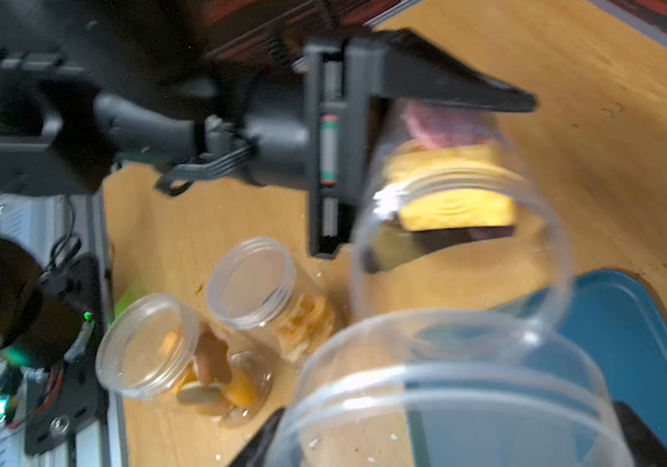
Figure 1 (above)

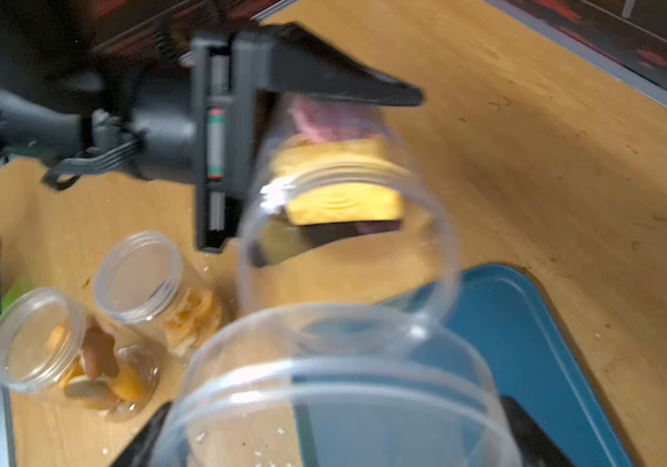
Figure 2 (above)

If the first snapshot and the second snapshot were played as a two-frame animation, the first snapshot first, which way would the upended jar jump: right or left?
Left
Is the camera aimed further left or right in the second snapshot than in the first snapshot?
Right
